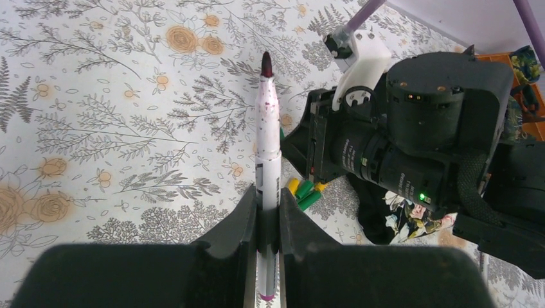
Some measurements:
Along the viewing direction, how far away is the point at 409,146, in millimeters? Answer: about 198 mm
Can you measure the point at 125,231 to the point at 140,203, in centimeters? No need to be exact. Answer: about 3 cm
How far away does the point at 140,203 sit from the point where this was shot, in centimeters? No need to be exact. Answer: about 30 cm
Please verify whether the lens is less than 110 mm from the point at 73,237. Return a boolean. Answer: false
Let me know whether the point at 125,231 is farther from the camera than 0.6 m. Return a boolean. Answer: false
